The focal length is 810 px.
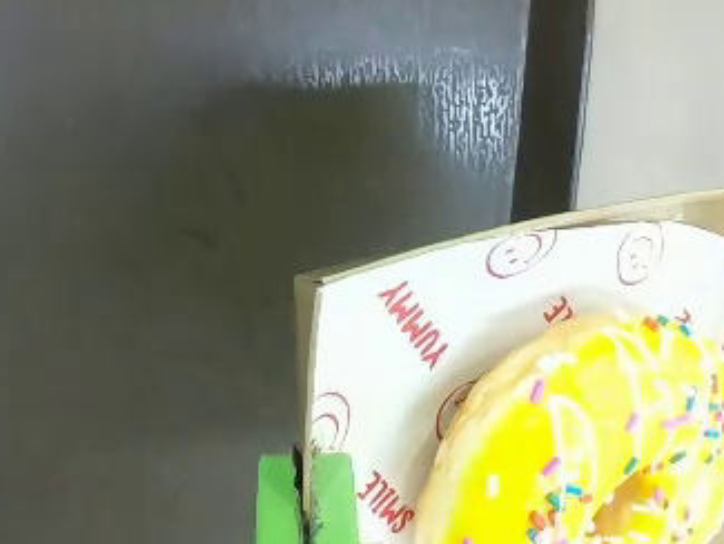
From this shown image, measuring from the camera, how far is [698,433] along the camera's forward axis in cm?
17.7

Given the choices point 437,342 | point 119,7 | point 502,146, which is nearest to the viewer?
point 437,342

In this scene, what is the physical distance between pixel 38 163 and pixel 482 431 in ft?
0.749

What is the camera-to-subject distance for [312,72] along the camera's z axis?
315mm

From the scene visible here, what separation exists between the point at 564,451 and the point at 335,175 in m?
0.191

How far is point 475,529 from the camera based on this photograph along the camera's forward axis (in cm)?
15.9

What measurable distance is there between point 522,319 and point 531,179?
17.9 centimetres

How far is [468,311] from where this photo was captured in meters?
0.161

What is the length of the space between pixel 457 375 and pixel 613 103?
8.58 inches

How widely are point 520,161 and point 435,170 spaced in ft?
0.121

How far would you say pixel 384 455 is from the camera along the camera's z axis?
0.165m

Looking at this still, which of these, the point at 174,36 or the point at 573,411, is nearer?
the point at 573,411

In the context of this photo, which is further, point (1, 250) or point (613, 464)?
point (1, 250)

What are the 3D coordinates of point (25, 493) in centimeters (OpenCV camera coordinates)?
(-15.8, 10.6, 35.0)

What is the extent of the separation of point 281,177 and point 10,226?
116mm

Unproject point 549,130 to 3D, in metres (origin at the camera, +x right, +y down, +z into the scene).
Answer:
(0.077, -0.058, 0.323)

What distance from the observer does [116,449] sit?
0.349 m

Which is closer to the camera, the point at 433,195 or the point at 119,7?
the point at 119,7

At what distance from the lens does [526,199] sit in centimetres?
33.8

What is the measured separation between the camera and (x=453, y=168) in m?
0.334

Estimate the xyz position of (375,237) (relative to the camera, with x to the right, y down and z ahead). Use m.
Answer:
(0.006, -0.014, 0.337)

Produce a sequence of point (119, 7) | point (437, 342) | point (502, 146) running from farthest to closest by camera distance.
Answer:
point (502, 146), point (119, 7), point (437, 342)

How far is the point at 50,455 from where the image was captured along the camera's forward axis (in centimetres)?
34.6
